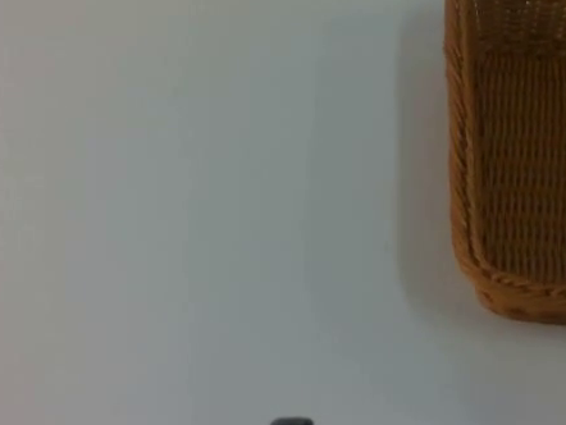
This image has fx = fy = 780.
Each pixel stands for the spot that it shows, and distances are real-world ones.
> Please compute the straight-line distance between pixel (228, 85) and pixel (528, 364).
293mm
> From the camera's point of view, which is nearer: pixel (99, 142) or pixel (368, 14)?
pixel (99, 142)
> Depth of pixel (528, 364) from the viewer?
462mm
